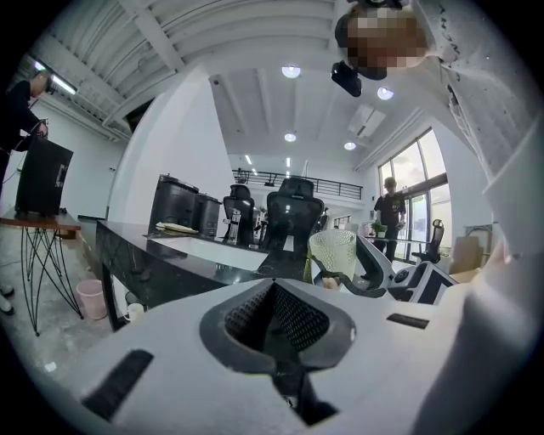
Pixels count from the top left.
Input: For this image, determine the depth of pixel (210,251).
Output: 24.7 in.
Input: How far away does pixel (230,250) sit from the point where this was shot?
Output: 23.7 in.
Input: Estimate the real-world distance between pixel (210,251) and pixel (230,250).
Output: 5.0 in.
